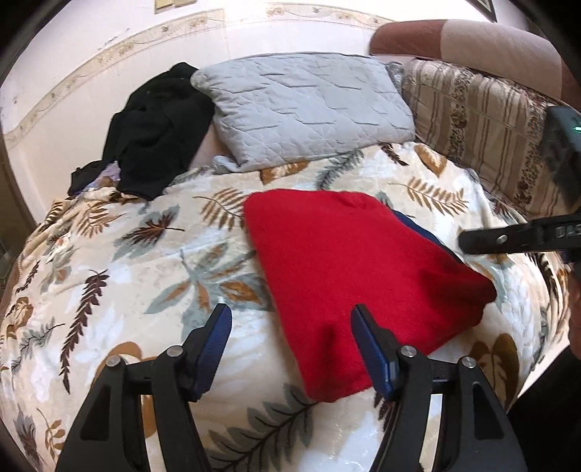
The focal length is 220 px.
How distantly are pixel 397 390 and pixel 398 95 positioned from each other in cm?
76.5

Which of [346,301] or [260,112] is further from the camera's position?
[260,112]

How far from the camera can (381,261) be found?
183mm

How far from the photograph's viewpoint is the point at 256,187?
1.409 feet

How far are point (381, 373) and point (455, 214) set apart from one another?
15.25 inches

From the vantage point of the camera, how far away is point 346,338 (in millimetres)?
139

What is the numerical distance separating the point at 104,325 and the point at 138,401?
239 millimetres

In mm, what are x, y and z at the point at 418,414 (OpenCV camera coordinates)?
(37, 47, 43)

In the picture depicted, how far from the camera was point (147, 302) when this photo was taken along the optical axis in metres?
0.237

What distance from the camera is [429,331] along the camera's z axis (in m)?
0.138

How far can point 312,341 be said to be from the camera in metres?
0.145

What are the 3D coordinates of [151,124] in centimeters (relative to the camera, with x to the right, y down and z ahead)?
(-37.5, -34.1, 45.0)

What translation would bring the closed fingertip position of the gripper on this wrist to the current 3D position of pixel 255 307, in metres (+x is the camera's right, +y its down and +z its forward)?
(-0.037, 0.028, 0.104)

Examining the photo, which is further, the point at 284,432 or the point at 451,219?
the point at 451,219

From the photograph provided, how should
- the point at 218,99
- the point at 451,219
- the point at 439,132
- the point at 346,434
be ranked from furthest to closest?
the point at 439,132
the point at 218,99
the point at 451,219
the point at 346,434

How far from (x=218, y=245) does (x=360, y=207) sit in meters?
0.205

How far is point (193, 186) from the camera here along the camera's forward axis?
17.52 inches

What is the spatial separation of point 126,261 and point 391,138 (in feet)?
2.243

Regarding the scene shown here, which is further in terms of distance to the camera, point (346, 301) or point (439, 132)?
point (439, 132)

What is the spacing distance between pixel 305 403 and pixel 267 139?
45.3 cm

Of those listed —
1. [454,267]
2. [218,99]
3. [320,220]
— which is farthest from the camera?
[218,99]

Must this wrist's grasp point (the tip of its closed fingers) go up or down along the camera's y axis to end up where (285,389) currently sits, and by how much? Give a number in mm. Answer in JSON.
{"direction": "down", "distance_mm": 83}

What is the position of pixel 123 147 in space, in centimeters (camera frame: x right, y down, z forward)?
(-46.9, -29.1, 45.1)

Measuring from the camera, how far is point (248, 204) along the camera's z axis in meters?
0.323

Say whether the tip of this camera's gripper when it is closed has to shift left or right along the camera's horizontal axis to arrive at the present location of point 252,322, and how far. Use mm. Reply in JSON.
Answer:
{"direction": "left", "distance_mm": 38}

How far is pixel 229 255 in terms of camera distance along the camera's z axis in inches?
11.72

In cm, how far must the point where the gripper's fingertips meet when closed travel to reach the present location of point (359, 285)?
6.6
